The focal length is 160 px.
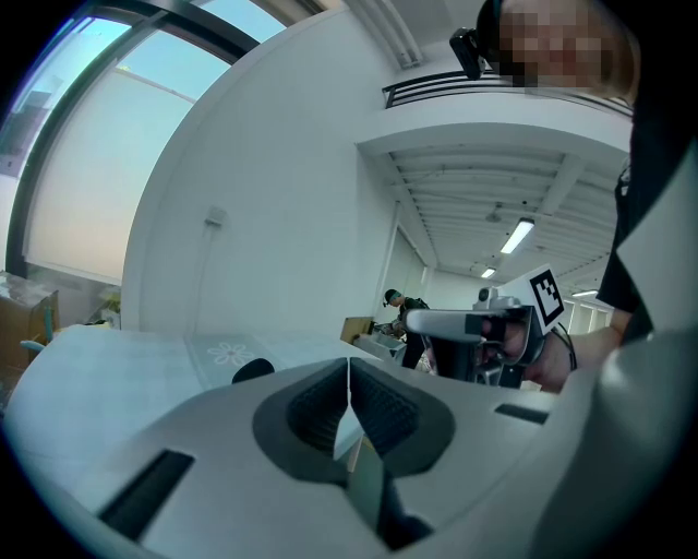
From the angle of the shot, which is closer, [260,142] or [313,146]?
[260,142]

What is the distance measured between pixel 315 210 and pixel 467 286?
5.156m

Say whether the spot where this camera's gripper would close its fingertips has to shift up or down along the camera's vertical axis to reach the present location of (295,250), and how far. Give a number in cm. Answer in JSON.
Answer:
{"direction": "up", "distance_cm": 23.5}

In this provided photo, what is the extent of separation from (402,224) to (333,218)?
172.6cm

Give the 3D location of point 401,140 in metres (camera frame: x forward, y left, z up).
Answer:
(1.133, -0.453, 1.184)

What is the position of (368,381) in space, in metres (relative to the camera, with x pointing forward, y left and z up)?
(0.086, -0.011, -0.060)

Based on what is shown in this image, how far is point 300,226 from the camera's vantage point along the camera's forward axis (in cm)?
104.9

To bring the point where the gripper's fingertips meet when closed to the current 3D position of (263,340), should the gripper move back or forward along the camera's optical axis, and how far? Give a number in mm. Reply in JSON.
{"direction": "forward", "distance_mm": 524}

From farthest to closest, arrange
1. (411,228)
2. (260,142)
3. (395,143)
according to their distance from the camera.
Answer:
1. (411,228)
2. (395,143)
3. (260,142)

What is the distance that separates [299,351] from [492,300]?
67.6cm

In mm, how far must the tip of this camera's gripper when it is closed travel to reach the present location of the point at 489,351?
177

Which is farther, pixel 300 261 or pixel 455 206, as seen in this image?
pixel 455 206

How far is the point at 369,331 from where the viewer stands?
194.4 cm

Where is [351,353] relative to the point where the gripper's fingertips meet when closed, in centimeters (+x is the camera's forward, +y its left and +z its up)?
(64.5, -0.5, -31.2)

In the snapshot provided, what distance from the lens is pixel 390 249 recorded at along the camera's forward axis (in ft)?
7.106

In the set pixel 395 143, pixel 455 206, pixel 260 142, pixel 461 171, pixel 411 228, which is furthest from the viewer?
pixel 411 228

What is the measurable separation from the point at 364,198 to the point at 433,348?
164.1cm

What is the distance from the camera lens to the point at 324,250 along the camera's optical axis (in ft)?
4.156

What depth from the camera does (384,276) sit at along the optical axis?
2127 mm

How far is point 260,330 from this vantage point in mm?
935

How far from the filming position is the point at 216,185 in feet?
1.965

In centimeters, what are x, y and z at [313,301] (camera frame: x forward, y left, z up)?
(127.1, 28.1, -19.0)

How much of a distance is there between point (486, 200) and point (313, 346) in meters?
2.544

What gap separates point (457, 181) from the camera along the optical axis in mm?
1595

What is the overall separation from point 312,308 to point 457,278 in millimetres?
4975

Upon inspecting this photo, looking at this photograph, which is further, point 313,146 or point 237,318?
point 313,146

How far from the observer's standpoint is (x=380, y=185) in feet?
5.719
